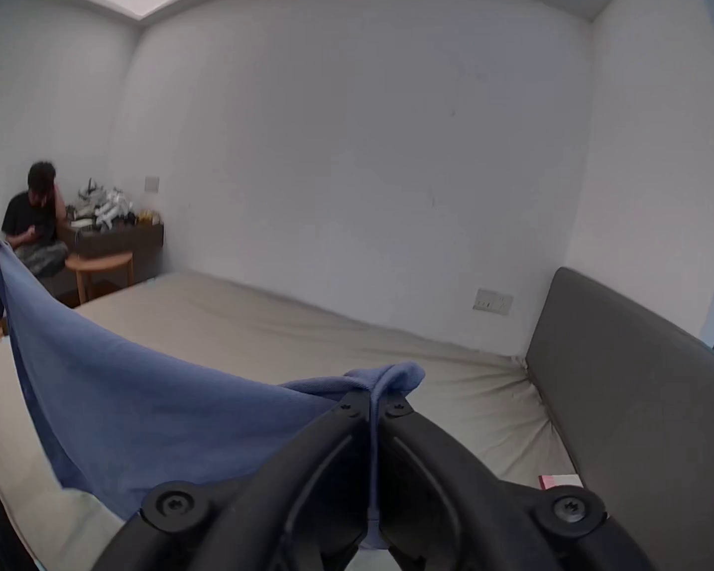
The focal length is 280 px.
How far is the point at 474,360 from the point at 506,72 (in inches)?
52.97

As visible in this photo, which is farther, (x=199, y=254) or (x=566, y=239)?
(x=199, y=254)

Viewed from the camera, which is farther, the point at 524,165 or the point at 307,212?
the point at 307,212

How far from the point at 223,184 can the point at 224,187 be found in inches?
0.76

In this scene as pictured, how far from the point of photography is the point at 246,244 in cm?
145.0

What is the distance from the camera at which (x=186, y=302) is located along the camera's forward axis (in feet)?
3.956

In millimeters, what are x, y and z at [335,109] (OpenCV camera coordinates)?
(-112, -820, 1152)

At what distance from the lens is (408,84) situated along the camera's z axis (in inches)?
41.05

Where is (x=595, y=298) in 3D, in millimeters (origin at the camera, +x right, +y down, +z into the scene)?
(799, 56, 724)

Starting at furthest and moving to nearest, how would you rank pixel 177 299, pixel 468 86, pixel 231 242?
1. pixel 231 242
2. pixel 177 299
3. pixel 468 86

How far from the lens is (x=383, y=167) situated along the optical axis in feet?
3.866

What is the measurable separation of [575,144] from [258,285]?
175.9cm

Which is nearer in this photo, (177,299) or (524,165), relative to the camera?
(524,165)

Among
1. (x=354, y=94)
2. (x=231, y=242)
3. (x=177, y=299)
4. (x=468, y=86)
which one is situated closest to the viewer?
(x=468, y=86)

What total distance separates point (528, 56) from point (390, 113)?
74.9 centimetres

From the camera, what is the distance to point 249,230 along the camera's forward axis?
1.424 metres

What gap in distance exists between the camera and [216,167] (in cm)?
137.9

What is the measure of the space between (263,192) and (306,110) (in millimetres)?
464

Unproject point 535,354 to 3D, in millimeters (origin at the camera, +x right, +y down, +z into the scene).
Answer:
(803, 326, 1093)

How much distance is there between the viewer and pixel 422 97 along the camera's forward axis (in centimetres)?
104.6

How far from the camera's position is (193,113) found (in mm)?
1331

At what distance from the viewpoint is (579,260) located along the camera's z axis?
93.2 cm

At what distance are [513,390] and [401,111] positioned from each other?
4.224ft
